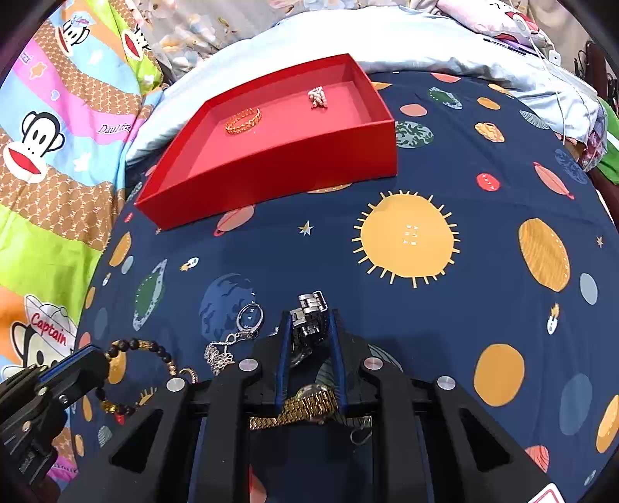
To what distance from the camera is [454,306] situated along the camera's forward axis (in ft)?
0.379

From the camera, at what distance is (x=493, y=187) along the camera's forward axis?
139mm

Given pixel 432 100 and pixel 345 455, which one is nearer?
pixel 345 455

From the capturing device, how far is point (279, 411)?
6.5 cm

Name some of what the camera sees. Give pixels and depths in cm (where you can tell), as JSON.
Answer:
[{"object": "silver watch", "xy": [310, 313], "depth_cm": 11.1}, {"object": "gold watch", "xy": [306, 406], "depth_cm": 11.1}, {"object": "navy bedspread", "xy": [484, 128], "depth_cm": 17.2}, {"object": "bright cartoon-monkey blanket", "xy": [50, 128]}, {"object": "dark beaded bracelet", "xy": [135, 344]}]

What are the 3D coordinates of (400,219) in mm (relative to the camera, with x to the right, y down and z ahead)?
(60, -28, 151)

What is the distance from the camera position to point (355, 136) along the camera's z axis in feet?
0.453

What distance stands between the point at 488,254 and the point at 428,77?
29.1 centimetres

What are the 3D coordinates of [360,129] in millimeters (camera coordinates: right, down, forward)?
(31, -82, 133)

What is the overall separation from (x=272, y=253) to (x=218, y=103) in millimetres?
311

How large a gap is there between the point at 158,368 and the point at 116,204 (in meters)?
0.386

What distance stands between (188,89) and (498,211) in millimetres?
733

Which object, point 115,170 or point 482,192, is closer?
point 482,192

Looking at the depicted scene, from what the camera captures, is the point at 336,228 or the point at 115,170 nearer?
the point at 336,228

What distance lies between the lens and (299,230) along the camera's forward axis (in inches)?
6.71

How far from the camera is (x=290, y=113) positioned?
0.889 feet

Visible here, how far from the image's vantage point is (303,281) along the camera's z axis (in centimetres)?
15.2

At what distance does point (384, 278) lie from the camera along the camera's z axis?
13.7 centimetres
